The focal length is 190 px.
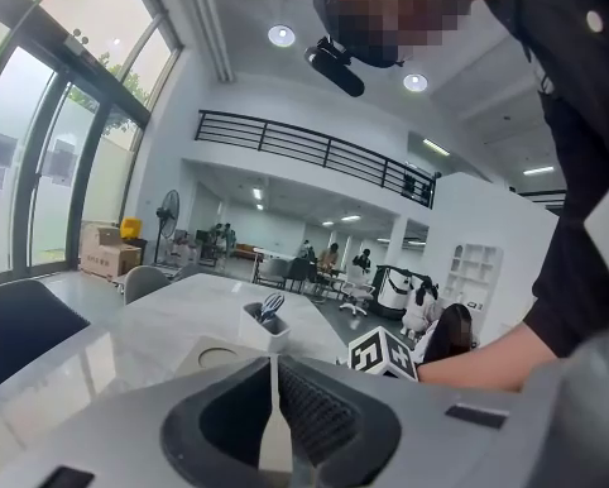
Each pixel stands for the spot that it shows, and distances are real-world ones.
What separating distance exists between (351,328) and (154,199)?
3.961m

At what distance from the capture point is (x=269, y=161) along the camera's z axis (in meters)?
3.706

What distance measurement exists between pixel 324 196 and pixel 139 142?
4051 mm

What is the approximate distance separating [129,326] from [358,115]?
527.2cm

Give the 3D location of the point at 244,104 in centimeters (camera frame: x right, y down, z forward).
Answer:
(-123.1, -321.7, 367.3)

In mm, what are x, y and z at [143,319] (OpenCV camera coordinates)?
(-409, 193, 358)

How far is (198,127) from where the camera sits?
11.447 feet

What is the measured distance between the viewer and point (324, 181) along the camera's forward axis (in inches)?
154.35

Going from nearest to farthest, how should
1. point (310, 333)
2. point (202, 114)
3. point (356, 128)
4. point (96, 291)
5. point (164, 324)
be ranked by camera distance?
1. point (164, 324)
2. point (310, 333)
3. point (96, 291)
4. point (202, 114)
5. point (356, 128)

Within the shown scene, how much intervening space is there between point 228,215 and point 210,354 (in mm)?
6123

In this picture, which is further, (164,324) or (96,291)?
(96,291)

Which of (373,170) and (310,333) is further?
(373,170)

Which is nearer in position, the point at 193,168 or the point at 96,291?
the point at 96,291

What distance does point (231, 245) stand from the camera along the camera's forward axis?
5.677m

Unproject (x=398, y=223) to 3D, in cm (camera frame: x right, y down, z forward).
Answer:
(214.6, -48.4, 424.5)

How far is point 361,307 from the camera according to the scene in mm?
3802

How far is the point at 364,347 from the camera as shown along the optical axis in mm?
224

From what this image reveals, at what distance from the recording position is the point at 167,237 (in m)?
2.517

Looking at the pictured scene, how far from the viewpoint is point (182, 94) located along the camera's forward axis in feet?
8.622

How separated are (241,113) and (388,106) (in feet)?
11.668

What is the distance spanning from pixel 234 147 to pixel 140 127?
5.989 ft

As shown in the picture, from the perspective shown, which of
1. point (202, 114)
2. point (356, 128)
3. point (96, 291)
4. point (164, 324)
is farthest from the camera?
point (356, 128)

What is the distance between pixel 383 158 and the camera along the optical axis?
4.207 m
